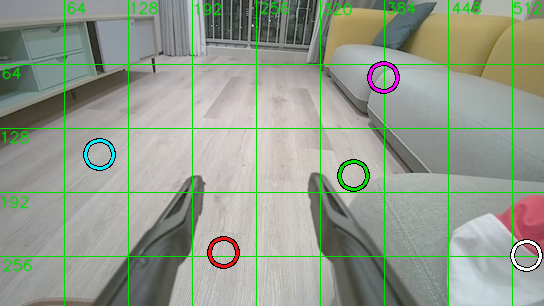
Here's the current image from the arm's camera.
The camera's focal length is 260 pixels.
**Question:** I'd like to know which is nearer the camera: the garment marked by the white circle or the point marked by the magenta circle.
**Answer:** The garment marked by the white circle

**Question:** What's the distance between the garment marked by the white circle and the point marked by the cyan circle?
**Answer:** ~134.6 centimetres

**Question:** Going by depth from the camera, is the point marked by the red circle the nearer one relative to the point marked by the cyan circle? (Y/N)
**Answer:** Y

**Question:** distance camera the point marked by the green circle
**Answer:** ~116.5 centimetres

